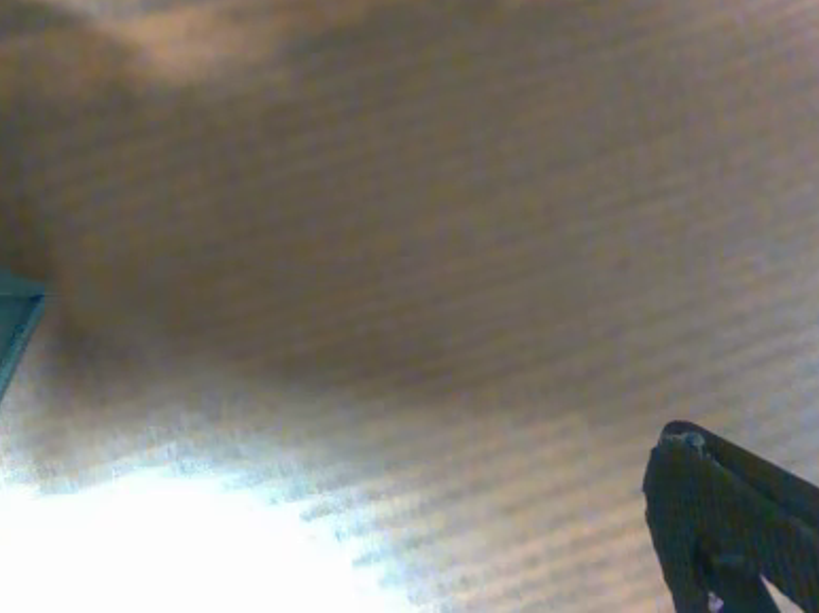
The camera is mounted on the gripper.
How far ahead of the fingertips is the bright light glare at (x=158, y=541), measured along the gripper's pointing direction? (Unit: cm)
Roughly 2.7 cm.
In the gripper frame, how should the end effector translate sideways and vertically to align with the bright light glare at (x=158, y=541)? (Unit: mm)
Move the gripper 30 mm to the left and 43 mm down.
